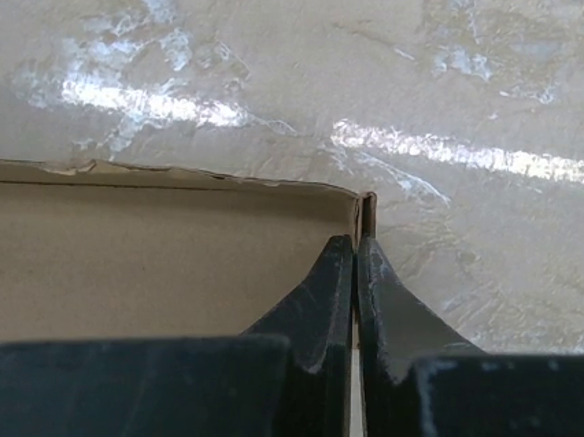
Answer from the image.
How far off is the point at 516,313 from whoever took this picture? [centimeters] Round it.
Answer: About 25 centimeters
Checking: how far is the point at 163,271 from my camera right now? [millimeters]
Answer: About 172 millimeters
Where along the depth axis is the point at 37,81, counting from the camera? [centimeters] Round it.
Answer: About 29 centimeters
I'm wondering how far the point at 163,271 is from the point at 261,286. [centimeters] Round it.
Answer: About 3 centimeters
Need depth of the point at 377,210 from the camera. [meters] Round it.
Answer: About 0.26 meters
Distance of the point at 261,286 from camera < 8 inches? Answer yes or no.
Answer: Yes
